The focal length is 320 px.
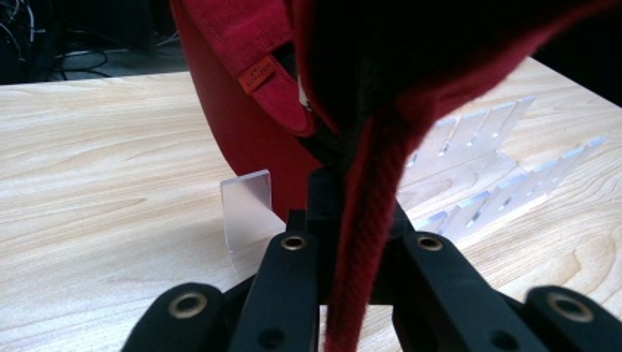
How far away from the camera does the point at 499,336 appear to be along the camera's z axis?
50 mm

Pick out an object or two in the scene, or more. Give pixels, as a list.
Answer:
- small orange tag (260, 75)
